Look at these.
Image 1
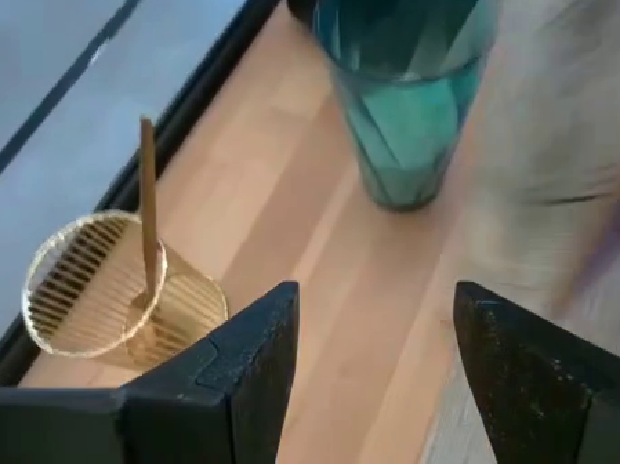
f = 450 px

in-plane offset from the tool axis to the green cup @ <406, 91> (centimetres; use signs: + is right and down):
[2.3, -4.1]
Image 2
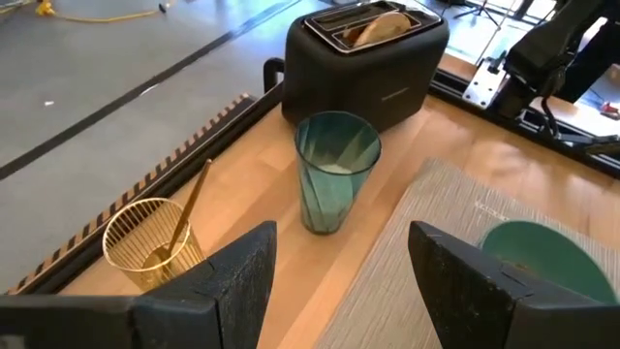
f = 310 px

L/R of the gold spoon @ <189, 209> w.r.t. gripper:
left
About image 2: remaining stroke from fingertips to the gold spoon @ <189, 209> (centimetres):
17.9
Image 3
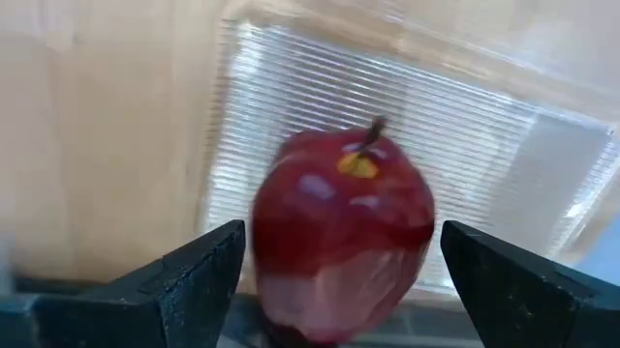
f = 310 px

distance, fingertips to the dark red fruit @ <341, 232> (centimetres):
0.8
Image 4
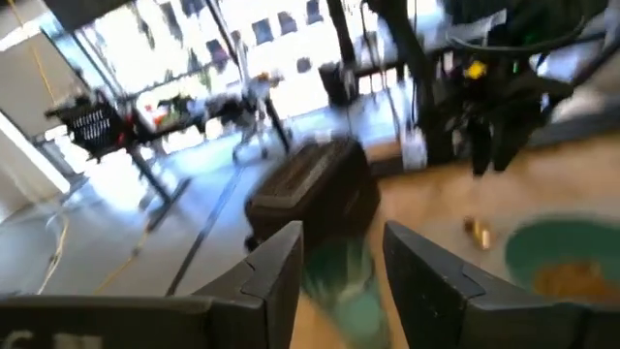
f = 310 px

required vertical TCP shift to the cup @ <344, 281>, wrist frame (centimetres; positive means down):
21.6
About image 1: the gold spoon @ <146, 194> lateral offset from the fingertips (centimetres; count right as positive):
-10.0
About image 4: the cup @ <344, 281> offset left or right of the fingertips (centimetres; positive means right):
3.1
